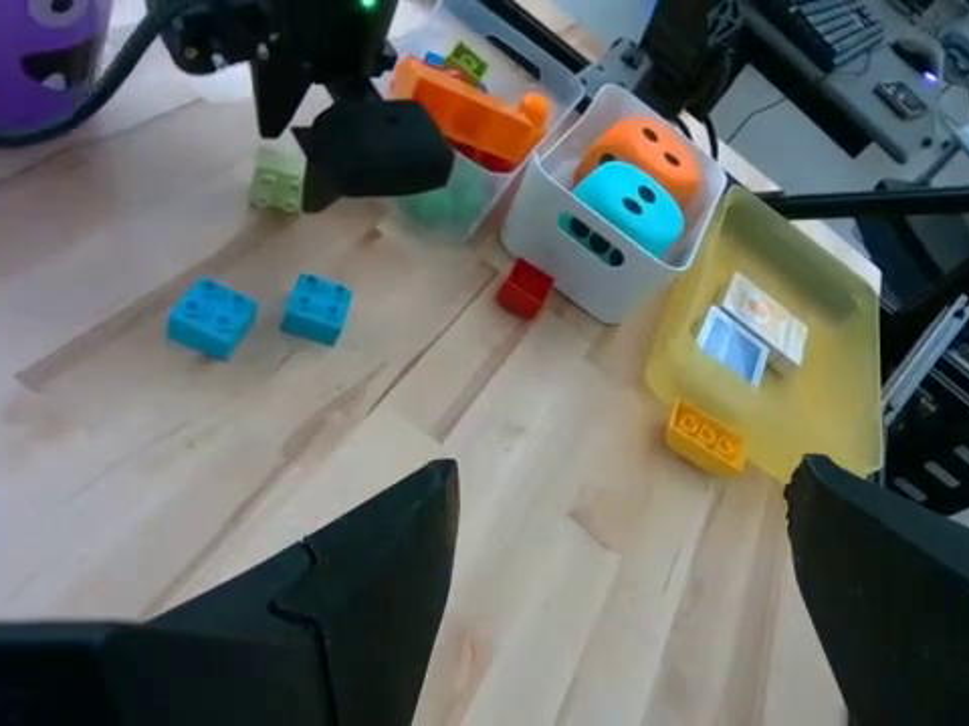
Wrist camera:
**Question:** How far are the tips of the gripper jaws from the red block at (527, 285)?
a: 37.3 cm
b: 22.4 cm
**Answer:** a

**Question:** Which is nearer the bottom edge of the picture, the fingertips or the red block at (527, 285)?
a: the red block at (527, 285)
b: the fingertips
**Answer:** b

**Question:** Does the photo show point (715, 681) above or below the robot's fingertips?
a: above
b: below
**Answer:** b

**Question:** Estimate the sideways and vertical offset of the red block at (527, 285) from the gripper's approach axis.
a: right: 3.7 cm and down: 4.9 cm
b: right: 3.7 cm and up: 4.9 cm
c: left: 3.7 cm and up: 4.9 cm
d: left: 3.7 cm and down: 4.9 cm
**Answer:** d

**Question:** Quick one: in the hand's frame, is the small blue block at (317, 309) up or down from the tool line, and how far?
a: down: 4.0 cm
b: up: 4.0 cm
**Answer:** a

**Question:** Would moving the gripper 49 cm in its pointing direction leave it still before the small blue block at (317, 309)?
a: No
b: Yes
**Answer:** a

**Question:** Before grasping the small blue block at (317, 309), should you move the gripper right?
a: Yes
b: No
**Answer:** b

